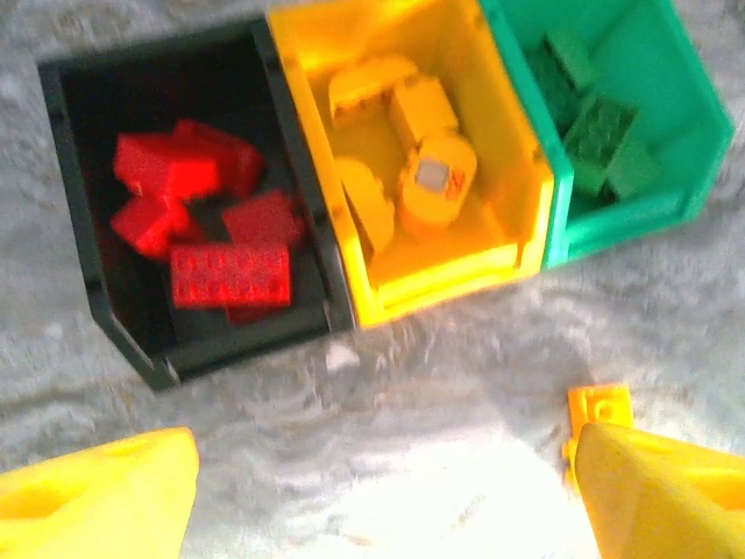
### Can you tell me the distance from the gripper's fingers to the black bin seen at (218, 76)? Tell me briefly.
My estimate: 25.7 cm.

### Can you tell me the distance from the gripper's fingers to the yellow lego seen at (374, 210)? Tell me briefly.
My estimate: 20.2 cm.

### Can you tell me the distance from the gripper's fingers to the yellow bin seen at (459, 261)? Tell me briefly.
My estimate: 18.7 cm.

